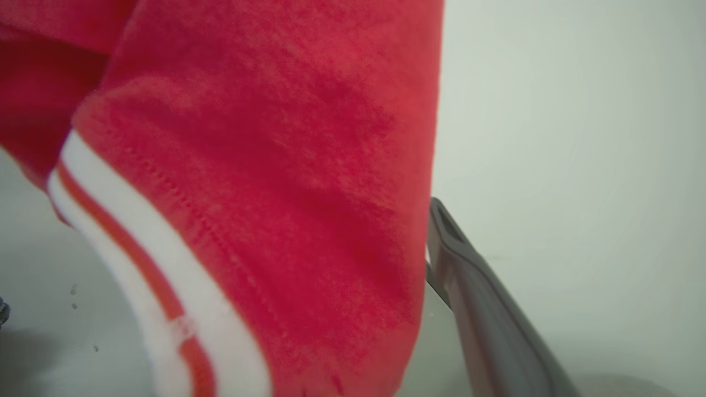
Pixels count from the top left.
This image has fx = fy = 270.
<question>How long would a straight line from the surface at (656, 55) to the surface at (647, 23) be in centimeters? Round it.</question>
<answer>They're about 4 cm apart.</answer>
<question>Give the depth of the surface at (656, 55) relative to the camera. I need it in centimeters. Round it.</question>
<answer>Looks like 28 cm.</answer>
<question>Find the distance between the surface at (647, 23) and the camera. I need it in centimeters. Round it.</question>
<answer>I'd estimate 29 cm.</answer>
